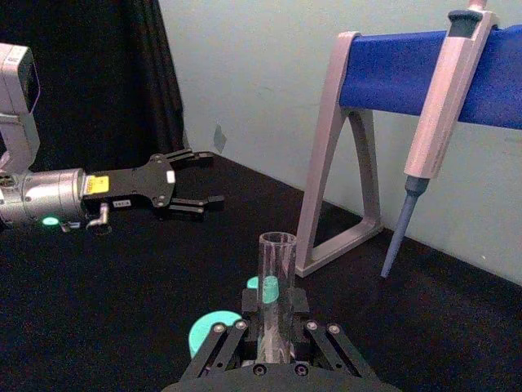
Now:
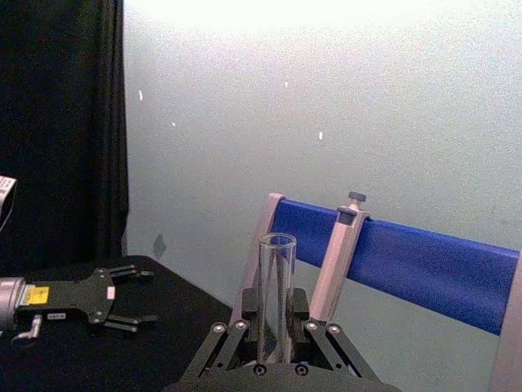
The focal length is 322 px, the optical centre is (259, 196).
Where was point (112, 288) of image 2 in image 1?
[172, 172]
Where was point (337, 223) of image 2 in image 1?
[447, 38]
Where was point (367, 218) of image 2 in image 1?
[495, 26]
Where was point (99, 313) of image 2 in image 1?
[161, 197]
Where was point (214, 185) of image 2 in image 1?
[267, 55]
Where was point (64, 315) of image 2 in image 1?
[128, 202]
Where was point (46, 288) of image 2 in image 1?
[106, 177]
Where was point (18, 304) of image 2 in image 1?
[82, 194]
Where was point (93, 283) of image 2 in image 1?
[151, 169]
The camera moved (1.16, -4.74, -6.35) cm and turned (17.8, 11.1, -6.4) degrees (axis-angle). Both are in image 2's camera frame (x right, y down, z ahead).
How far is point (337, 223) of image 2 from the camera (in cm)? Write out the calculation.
In image 1: (447, 38)
Lens distortion: small
Corrected for the turn = (447, 38) rotated by (-17.8, -11.1, 6.4) degrees = (368, 171)
Parallax in y = 171 − 223 = -52 px
Pixels from centre = 171 − 196 = -25 px
Depth = (focal length × move down − pixels from centre × move ahead) ÷ parallax = (322 × (-4.74) − (-25) × (-6.35)) ÷ (-52) = (-1526.28 − 158.75) ÷ (-52) = -1685.03 ÷ (-52) = 32.4 cm
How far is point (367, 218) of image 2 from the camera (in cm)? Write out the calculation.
In image 1: (495, 26)
Lens distortion: small
Corrected for the turn = (495, 26) rotated by (-17.8, -11.1, 6.4) degrees = (404, 168)
Parallax in y = 168 − 218 = -50 px
Pixels from centre = 168 − 196 = -28 px
Depth = (focal length × move down − pixels from centre × move ahead) ÷ parallax = (322 × (-4.74) − (-28) × (-6.35)) ÷ (-50) = (-1526.28 − 177.8) ÷ (-50) = -1704.08 ÷ (-50) = 34.1 cm
